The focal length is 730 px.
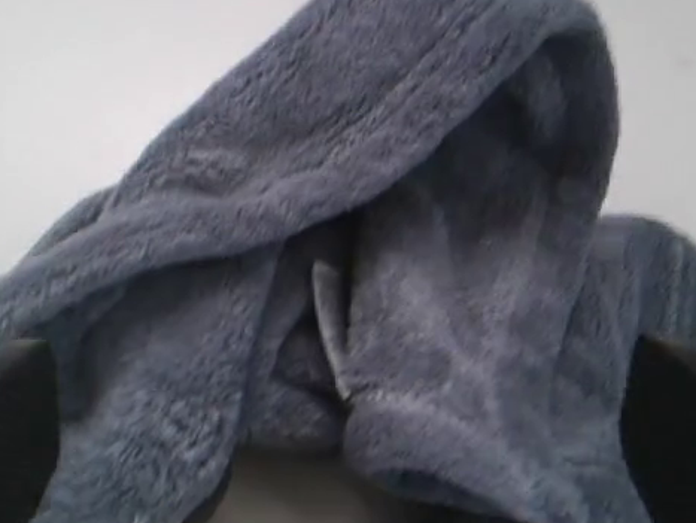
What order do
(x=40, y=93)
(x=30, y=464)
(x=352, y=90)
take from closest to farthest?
(x=30, y=464) < (x=352, y=90) < (x=40, y=93)

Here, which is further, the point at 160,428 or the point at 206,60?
the point at 206,60

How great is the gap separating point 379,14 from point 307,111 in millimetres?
27

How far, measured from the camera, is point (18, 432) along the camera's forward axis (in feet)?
0.324

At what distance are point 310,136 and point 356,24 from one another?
2.8cm

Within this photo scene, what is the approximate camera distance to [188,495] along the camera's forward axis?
0.172 m

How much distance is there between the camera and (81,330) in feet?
0.569

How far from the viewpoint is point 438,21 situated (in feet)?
0.537

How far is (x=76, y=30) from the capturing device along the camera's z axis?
1.115ft

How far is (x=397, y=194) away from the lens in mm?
198

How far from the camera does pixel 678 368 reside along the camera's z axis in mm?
103

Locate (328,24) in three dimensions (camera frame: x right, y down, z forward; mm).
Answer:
(-4, -55, 167)

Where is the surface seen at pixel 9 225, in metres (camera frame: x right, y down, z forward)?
(-0.138, -0.015, 0.298)

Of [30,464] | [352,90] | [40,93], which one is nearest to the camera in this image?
[30,464]

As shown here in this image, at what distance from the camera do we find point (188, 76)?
33.2cm

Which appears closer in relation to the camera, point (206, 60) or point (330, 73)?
point (330, 73)

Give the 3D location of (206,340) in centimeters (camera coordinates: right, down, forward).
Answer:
(-3.4, 1.9, 17.6)

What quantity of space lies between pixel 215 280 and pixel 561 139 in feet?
0.328

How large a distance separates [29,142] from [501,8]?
23.0cm

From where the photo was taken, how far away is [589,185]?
202 mm

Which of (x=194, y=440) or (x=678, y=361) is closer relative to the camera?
(x=678, y=361)

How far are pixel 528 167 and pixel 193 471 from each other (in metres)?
0.119

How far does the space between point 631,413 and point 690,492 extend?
16mm
